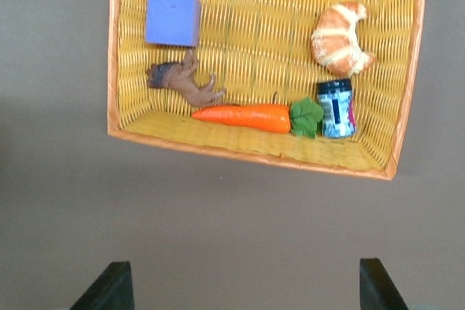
Prompt: To tow the small can at (334, 93) toward the nearer side edge of the picture, do you pull it left?
[1] yes [2] no
Response: 2

Prompt: To slide the small can at (334, 93) toward the centre of the photo, which side of it should you push on, right or left?
[1] right [2] left
Response: 1

